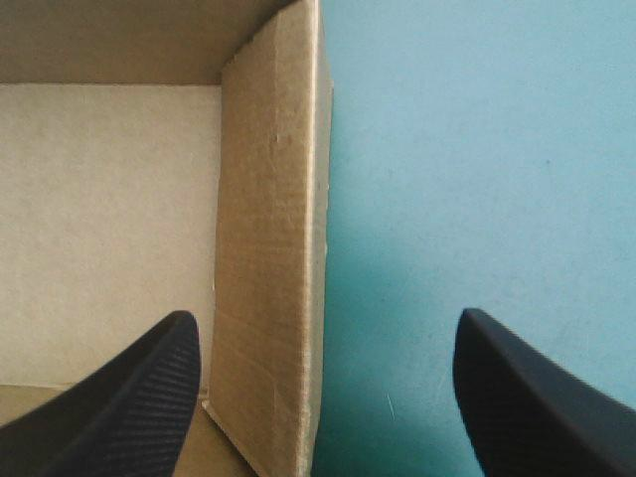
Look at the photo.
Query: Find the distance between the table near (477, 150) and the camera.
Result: about 27 centimetres
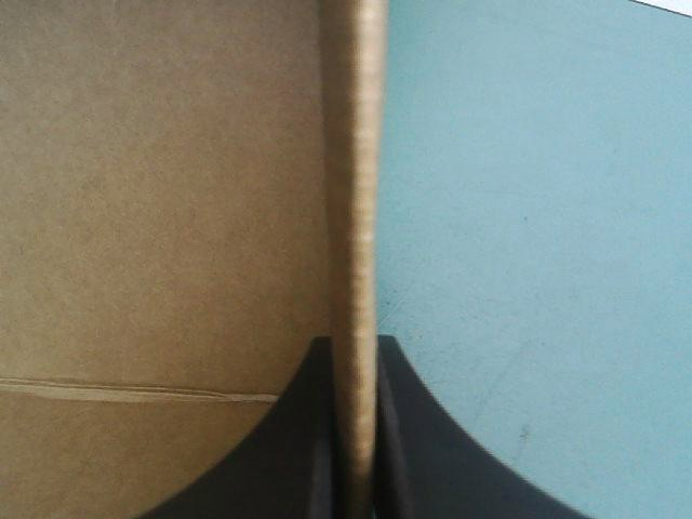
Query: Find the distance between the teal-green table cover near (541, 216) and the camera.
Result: about 39 centimetres
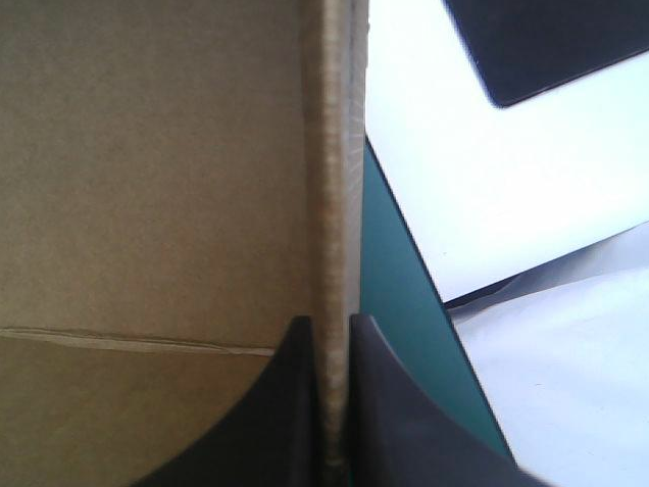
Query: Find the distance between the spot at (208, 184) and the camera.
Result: about 18 centimetres
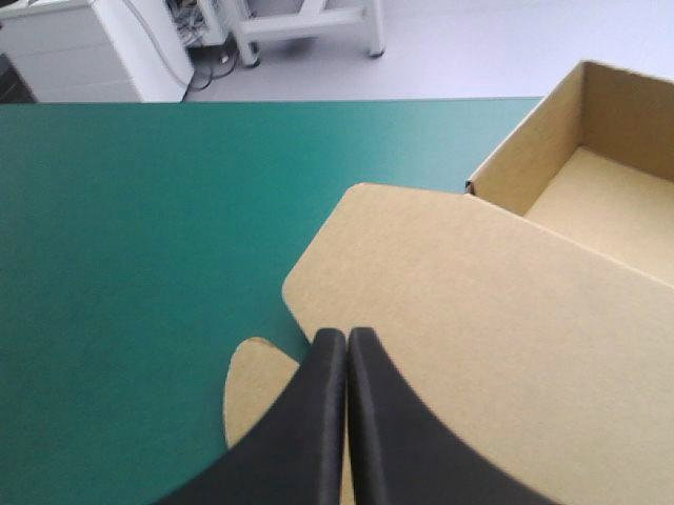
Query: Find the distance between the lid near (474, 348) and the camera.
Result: about 34 centimetres
